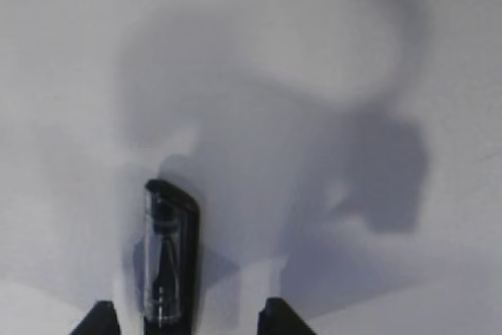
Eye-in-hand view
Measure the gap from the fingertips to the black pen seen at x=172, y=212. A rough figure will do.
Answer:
1 inch
